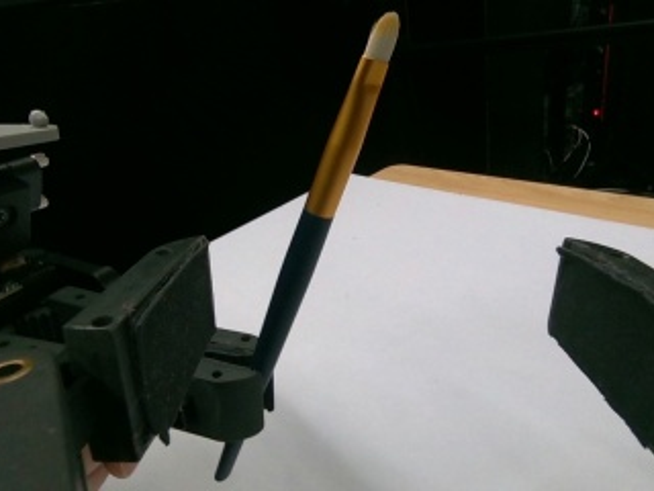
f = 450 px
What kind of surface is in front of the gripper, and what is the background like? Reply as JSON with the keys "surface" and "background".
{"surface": "a plain white sheet with a wooden edge showing behind it", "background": "mostly dark"}

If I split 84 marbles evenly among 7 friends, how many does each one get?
12 marbles

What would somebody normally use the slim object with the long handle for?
It looks like a makeup brush, normally used for applying or blending cosmetics.

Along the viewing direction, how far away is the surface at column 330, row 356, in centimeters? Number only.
31.9

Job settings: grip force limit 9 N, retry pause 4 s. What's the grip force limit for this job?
9 N

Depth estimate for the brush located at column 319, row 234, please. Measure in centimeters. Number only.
10.4

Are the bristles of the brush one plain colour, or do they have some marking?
The bristles are two-toned, whitish near the handle and yellowish tan towards the tip.

